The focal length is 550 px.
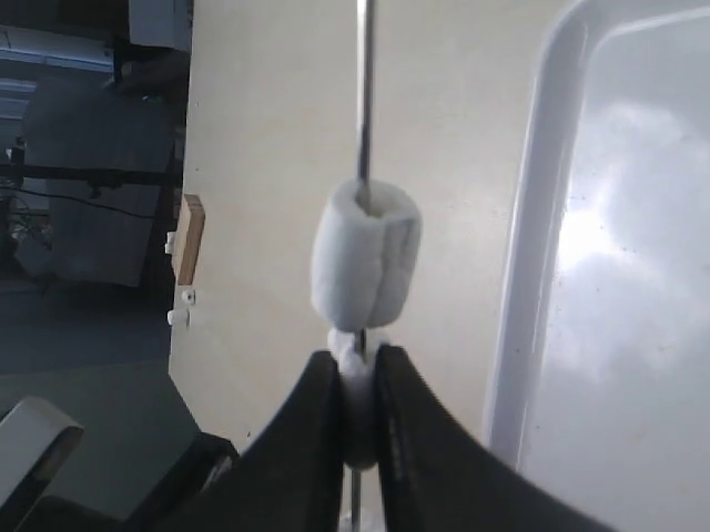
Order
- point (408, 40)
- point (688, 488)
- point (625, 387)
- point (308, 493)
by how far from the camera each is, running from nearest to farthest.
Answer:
point (308, 493), point (688, 488), point (625, 387), point (408, 40)

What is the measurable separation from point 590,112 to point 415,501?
188 millimetres

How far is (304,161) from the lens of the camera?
449 mm

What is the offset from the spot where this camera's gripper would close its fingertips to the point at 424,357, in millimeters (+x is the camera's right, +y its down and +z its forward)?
(37, 29, 178)

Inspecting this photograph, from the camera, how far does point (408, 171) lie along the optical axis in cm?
31.8

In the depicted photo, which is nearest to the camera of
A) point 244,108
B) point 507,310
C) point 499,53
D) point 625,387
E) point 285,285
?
point 625,387

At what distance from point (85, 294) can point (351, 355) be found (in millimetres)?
2118

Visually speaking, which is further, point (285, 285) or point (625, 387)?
point (285, 285)

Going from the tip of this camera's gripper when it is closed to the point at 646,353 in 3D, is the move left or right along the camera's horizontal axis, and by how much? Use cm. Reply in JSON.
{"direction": "right", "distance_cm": 9.8}

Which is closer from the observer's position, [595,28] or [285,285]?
[595,28]

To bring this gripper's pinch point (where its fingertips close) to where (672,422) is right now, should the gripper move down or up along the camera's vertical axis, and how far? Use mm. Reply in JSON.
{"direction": "down", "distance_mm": 25}

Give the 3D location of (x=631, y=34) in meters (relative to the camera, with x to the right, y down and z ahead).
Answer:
(0.100, -0.075, 0.198)

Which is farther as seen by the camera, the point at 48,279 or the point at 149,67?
the point at 48,279

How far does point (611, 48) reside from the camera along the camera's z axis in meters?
0.205

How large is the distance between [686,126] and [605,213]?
1.54 inches

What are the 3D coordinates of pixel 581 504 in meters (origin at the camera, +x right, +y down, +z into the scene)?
(0.086, 0.099, 0.208)

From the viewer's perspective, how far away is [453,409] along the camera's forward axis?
27.7 cm

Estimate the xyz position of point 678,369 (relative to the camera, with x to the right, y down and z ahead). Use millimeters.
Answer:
(105, 41, 179)

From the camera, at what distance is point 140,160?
177.4 centimetres

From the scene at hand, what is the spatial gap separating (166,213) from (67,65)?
3.519m

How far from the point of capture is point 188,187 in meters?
0.796

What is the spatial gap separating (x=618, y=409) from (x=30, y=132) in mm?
1924

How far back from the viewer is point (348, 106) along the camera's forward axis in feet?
1.262

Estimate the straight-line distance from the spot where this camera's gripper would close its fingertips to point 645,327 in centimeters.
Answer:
12.0

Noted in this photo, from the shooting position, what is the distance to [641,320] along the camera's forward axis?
0.191 meters

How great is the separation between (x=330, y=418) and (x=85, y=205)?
5.940 feet

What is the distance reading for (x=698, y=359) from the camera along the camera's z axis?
0.570ft
